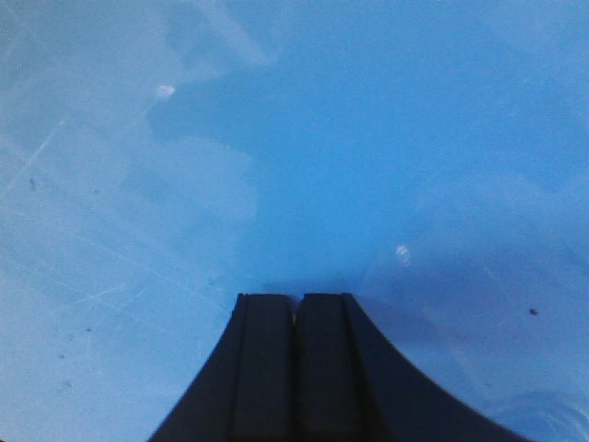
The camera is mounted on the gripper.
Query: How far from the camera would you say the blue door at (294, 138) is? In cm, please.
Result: approximately 10.3 cm
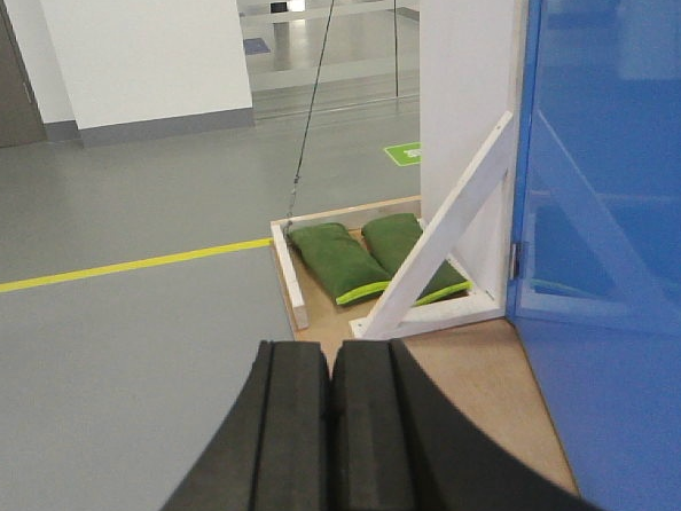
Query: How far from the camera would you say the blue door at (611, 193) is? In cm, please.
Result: approximately 86.6 cm
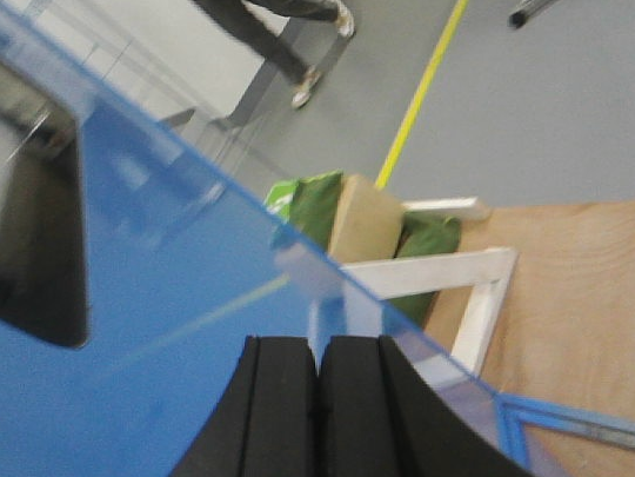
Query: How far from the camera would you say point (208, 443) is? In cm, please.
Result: approximately 8.1 cm
